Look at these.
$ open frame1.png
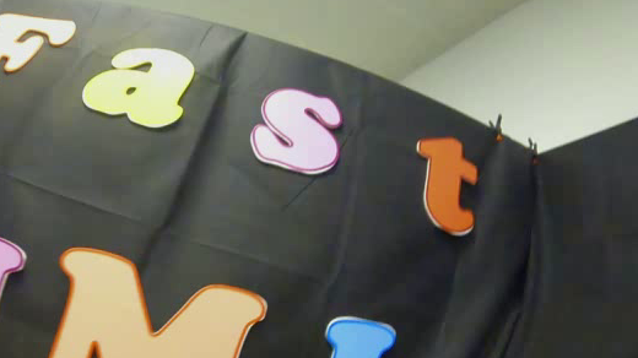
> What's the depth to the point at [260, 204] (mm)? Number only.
685
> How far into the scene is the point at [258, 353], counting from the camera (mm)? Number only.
560
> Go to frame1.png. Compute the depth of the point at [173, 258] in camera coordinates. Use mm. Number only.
584
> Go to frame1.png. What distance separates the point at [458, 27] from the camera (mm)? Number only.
1360
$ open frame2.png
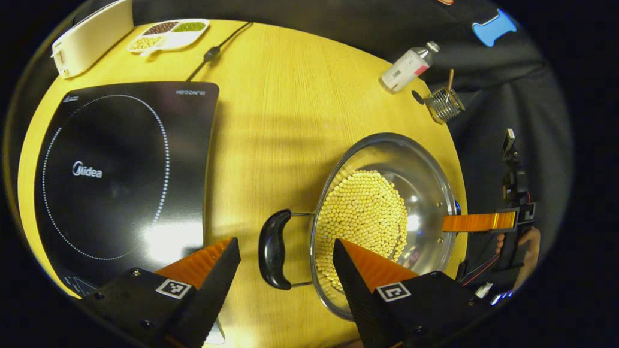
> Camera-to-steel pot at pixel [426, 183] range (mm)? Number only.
256
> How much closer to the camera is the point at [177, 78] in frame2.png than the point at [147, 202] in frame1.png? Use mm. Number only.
414
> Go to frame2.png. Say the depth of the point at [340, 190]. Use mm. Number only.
241
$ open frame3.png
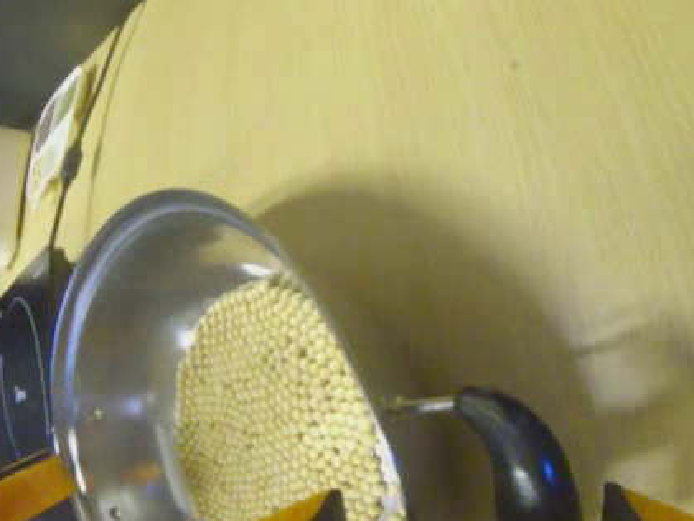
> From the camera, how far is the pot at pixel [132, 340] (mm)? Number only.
324
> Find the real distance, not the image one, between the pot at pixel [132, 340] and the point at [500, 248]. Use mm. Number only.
242
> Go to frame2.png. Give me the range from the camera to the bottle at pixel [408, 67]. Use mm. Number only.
298
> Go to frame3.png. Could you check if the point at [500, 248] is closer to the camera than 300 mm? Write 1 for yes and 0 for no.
1
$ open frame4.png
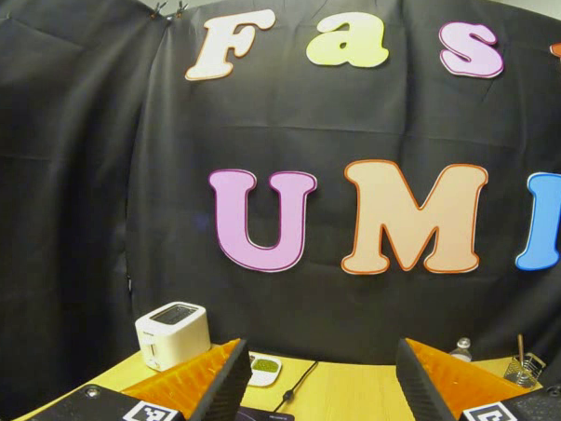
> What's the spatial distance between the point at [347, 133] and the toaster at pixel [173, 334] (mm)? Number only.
668
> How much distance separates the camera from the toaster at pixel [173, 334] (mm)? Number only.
610
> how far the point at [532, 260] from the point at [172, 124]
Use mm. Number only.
1081
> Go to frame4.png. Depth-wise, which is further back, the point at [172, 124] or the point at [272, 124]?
point at [172, 124]
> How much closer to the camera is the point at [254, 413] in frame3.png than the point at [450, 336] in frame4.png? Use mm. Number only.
325
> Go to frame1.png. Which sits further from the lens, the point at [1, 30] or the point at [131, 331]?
point at [1, 30]
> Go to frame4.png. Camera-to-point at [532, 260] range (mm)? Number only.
519
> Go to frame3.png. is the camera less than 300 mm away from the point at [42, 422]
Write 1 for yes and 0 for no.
0
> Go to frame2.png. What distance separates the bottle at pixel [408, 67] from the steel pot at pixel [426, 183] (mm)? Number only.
266
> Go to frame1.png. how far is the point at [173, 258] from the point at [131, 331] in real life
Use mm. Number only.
152
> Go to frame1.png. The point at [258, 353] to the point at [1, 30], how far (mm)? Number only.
1092
